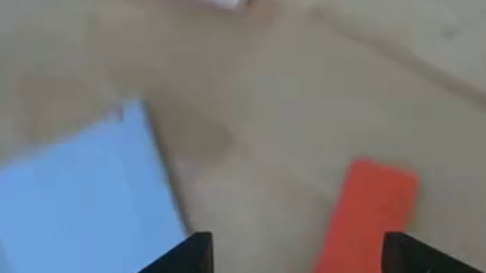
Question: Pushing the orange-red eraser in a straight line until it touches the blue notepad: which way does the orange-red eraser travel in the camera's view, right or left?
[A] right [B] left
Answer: B

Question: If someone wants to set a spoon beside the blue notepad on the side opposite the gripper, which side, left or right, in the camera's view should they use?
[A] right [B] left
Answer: B

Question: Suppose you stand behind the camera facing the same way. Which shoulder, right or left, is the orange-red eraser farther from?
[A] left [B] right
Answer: A

